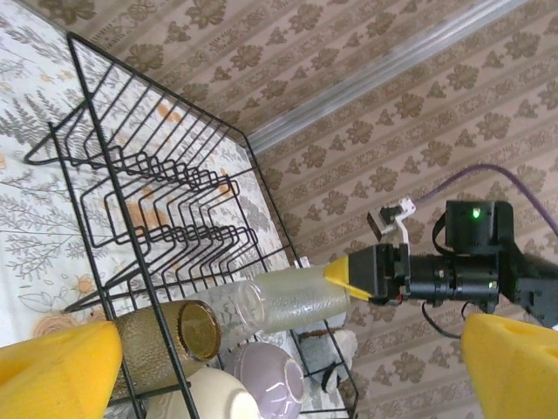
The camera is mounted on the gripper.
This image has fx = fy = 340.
jaw tips to the rack at x=150, y=196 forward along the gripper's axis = 35.6 centimetres.
L/R offset from the jaws to the rack at x=150, y=196 = 18.4 centimetres to the left.
the lilac bowl at x=270, y=374 above/below tool axis (wrist cam) = 26.1 centimetres down.
remaining end effector advance to the lilac bowl at x=270, y=374 = 19.2 centimetres.
the lilac bowl at x=270, y=374 horizontal side vs hand = Left.
